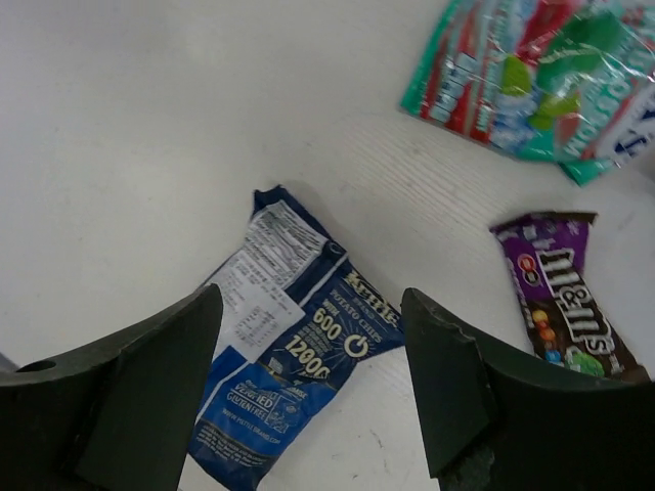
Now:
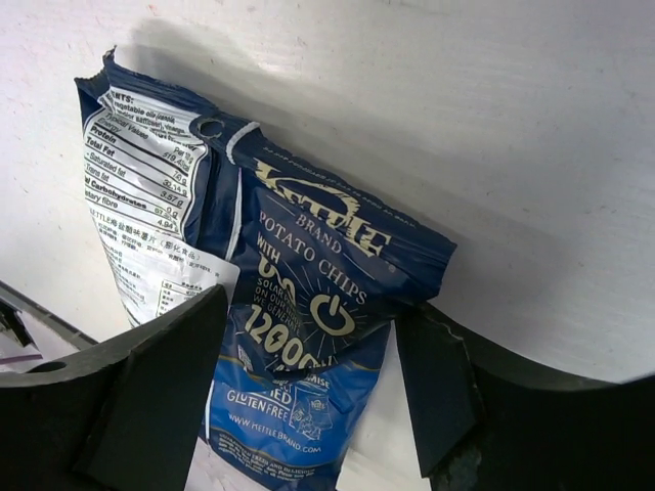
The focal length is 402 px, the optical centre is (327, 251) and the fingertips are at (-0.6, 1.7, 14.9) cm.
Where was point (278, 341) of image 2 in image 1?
[307, 357]
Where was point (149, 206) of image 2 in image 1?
[277, 266]
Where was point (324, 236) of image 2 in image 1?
[366, 309]
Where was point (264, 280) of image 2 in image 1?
[312, 323]
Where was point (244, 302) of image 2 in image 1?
[291, 332]
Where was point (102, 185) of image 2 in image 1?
[257, 246]
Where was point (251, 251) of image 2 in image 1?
[313, 306]
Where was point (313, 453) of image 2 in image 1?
[274, 444]
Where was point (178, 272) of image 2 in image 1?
[268, 305]
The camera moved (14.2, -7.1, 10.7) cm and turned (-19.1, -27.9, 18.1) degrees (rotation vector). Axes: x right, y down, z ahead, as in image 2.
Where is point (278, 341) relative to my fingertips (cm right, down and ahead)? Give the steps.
Same point in image 1: (307, 357)
Lens distortion: small
With the camera's turn undone = (307, 357) rotated by (19.1, 27.9, -18.1) degrees = (527, 192)
Parallax in x = 527 - 278 = 249 px
Pixels from centre = 527 - 327 = 200 px
Depth = (focal length * move right - pixels from centre * move ahead) / parallax = (402 * 14.2 - 200 * 10.7) / 249 = (5708.4 - 2140) / 249 = 3568.4 / 249 = 14.3 cm
Right of the camera = (x - centre x) * depth / focal length = (278 - 327) * 14.3 / 402 = -1.7 cm
Down from the camera = (y - centre y) * depth / focal length = (341 - 251) * 14.3 / 402 = 3.2 cm
From the fingertips = (right, down, depth) - fingertips = (-1.7, 3.2, 14.3) - (-0.6, 1.7, 14.9) = (-1.1, 1.5, -0.6) cm
If I closed now, would that point be between the fingertips? yes
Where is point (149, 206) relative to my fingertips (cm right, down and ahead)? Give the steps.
Same point in image 1: (277, 266)
Lens distortion: small
With the camera's turn undone = (277, 266) rotated by (19.1, 27.9, -18.1) degrees = (465, 107)
Parallax in x = 465 - 149 = 316 px
Pixels from centre = 465 - 327 = 138 px
Depth = (focal length * move right - pixels from centre * move ahead) / parallax = (402 * 14.2 - 138 * 10.7) / 316 = (5708.4 - 1476.6) / 316 = 4231.8 / 316 = 13.4 cm
Right of the camera = (x - centre x) * depth / focal length = (149 - 327) * 13.4 / 402 = -5.9 cm
Down from the camera = (y - centre y) * depth / focal length = (206 - 251) * 13.4 / 402 = -1.5 cm
From the fingertips = (right, down, depth) - fingertips = (-5.9, -1.5, 13.4) - (-0.6, 1.7, 14.9) = (-5.3, -3.2, -1.5) cm
If I closed now, would that point be between the fingertips? no
